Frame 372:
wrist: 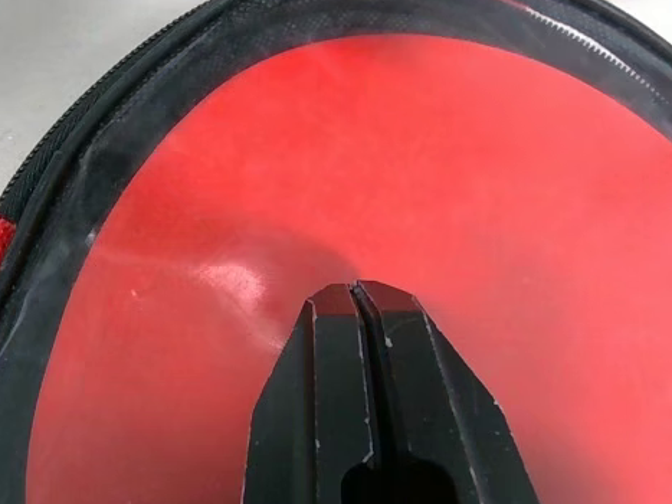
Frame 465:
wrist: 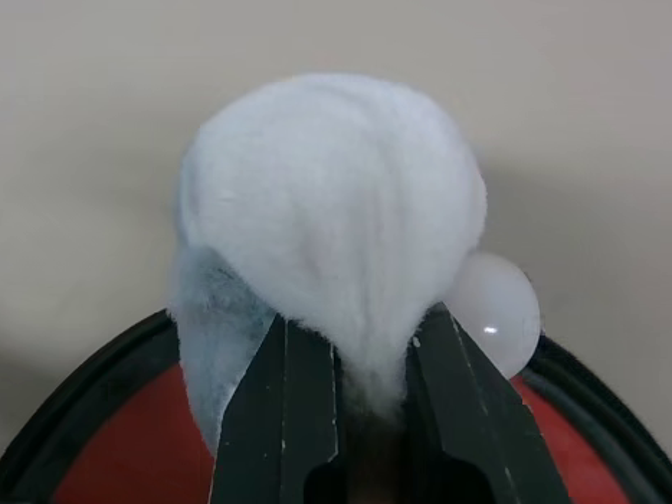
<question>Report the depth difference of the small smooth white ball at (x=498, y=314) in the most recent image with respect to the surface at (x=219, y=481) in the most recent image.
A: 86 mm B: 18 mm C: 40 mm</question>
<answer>C</answer>
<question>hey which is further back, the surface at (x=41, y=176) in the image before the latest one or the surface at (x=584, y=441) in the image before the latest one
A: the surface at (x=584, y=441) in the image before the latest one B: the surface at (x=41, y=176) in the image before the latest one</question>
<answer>A</answer>
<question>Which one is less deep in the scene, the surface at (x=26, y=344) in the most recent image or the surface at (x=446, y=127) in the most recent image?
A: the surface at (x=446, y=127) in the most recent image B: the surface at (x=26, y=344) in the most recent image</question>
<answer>A</answer>
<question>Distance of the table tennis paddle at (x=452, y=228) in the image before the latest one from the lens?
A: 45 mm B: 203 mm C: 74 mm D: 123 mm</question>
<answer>D</answer>
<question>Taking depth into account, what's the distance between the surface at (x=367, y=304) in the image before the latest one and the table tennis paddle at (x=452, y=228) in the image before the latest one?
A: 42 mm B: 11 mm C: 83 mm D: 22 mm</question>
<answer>A</answer>
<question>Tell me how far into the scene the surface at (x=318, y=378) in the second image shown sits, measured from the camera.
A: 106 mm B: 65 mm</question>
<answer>B</answer>
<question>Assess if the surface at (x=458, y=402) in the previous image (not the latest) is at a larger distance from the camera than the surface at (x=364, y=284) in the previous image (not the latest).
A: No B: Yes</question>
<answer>A</answer>
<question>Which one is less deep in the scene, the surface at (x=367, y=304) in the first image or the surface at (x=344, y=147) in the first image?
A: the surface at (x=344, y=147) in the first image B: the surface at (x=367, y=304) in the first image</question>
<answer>B</answer>
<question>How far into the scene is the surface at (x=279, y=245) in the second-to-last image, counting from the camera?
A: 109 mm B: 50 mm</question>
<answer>A</answer>
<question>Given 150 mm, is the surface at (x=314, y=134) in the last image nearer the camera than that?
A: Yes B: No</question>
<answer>A</answer>
